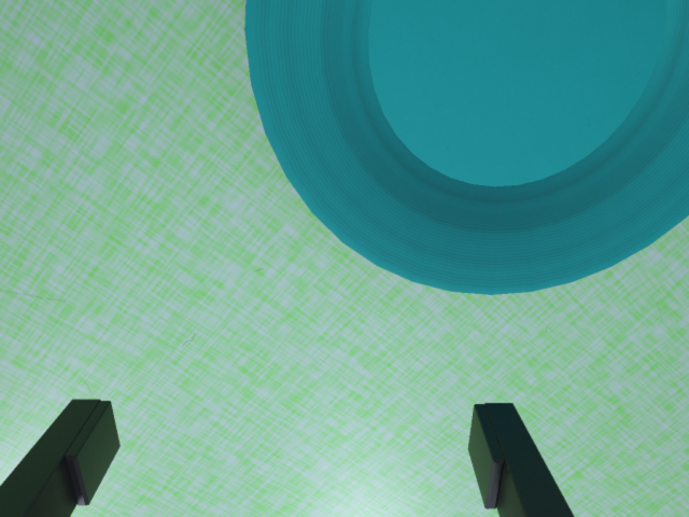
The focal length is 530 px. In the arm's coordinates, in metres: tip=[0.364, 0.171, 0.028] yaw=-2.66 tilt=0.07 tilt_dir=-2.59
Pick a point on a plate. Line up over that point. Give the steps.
Plate: pixel (480, 130)
Spot straight below the gripper: (298, 241)
Error right in the image ~ 0.065 m
Error up in the image ~ 0.042 m
Image right, in the arm's axes = (cos(yaw), sin(yaw)) = (cos(-2.66), sin(-2.66)) = (-0.886, -0.463)
Image up, in the arm's axes = (-sin(yaw), cos(yaw)) = (0.463, -0.886)
Move = error right * image right + error up * image up = 0.065 * (-0.886, -0.463) + 0.042 * (0.463, -0.886) = (-0.038, -0.067) m
Goal = tip + move = (0.364, 0.171) + (-0.038, -0.067) = (0.326, 0.104) m
Length of the move = sqrt((-0.038)**2 + (-0.067)**2) = 0.077 m
Lined up already (within 0.02 m)? 0.077 >= 0.02, so no
